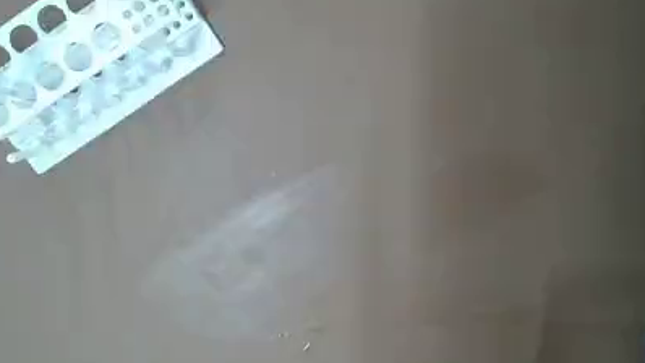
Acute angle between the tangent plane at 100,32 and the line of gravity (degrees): 89°
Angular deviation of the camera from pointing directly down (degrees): 12°
